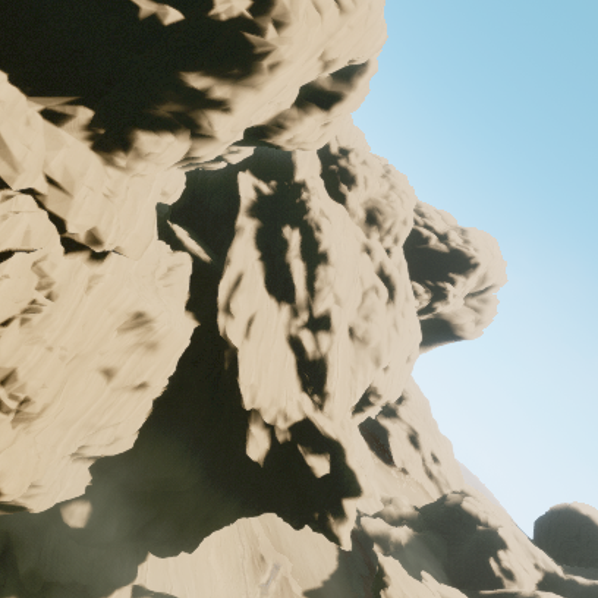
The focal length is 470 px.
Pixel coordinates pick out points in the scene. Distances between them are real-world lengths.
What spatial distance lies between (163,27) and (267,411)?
83.5ft

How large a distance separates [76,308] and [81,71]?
32.9 ft

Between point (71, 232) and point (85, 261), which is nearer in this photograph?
point (71, 232)

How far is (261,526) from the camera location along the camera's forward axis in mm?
62100

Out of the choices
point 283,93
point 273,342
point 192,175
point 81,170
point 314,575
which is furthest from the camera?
point 314,575

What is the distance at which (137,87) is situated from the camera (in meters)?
19.7

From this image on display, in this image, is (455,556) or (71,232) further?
(455,556)

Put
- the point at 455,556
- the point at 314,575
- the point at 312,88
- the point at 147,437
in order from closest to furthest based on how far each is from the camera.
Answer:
the point at 312,88 → the point at 147,437 → the point at 314,575 → the point at 455,556

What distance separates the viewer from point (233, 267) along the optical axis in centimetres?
3681

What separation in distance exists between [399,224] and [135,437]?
35036mm

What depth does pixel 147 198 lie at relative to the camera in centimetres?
2220

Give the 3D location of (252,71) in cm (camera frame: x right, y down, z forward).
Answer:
(-213, -1039, 2050)

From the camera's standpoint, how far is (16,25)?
16.9m

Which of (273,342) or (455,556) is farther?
(455,556)

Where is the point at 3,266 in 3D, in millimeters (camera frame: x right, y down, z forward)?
(-10664, -1226, 16308)

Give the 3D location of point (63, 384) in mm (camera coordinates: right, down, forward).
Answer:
(-10786, 3845, 21202)

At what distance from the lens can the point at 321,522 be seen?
36288 mm

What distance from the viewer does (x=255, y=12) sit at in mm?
19720

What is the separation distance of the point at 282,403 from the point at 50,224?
865 inches

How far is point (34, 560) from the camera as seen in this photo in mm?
30427

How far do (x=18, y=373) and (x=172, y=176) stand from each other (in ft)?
73.9

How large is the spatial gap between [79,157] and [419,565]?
70.5 metres

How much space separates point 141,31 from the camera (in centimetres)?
1826
